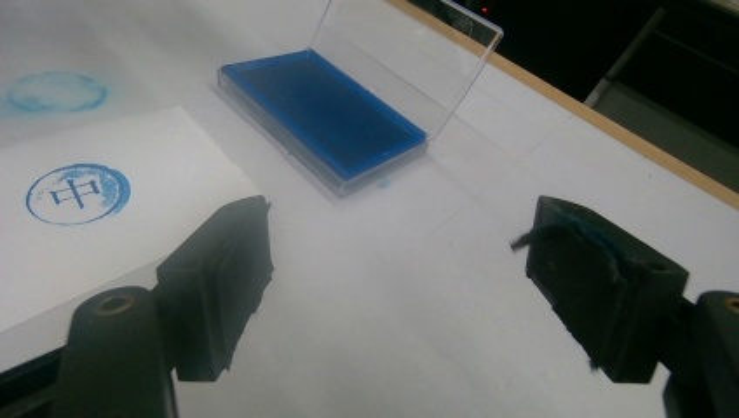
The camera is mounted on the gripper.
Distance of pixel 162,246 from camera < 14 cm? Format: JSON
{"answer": false}
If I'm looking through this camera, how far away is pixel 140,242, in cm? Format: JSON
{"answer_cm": 17.8}
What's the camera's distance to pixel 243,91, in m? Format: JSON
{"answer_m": 0.260}
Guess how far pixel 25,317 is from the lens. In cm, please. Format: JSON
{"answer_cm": 14.5}
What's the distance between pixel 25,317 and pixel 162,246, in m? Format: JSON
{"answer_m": 0.055}
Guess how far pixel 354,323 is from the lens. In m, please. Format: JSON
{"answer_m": 0.178}
